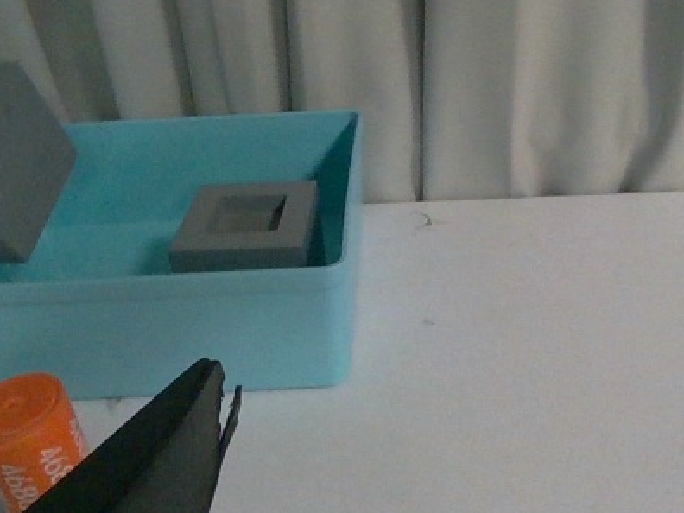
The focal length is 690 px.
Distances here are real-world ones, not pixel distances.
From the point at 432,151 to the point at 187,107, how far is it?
221 mm

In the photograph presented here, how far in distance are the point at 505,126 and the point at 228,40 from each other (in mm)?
244

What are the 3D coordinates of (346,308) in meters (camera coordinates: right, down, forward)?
(0.003, 0.031, 0.429)

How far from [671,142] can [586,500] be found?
0.36 meters

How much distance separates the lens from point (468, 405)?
43.6 cm

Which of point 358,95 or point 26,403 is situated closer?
point 26,403

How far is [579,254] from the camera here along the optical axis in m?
0.55

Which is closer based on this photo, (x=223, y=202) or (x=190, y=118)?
(x=223, y=202)

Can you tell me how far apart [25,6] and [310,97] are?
0.785 feet

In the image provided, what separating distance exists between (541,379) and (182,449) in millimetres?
393

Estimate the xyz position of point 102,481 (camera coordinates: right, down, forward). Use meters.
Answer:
(-0.025, 0.024, 0.078)

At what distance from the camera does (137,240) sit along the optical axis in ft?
2.08

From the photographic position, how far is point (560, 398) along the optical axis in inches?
16.99

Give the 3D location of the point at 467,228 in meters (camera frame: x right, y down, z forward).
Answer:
(0.111, -0.025, 0.601)

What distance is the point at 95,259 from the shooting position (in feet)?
2.01

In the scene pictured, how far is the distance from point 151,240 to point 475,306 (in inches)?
11.72

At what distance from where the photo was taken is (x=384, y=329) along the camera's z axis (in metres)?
0.50

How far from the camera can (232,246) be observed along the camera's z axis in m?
0.46

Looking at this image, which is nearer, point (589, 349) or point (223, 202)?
point (589, 349)

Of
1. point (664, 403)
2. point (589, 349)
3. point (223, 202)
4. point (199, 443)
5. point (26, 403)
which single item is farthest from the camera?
point (223, 202)

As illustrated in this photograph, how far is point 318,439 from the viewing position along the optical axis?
0.43m

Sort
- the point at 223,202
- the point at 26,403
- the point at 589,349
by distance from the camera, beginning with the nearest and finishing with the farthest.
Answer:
the point at 26,403, the point at 589,349, the point at 223,202

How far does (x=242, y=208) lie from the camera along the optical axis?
1.668ft
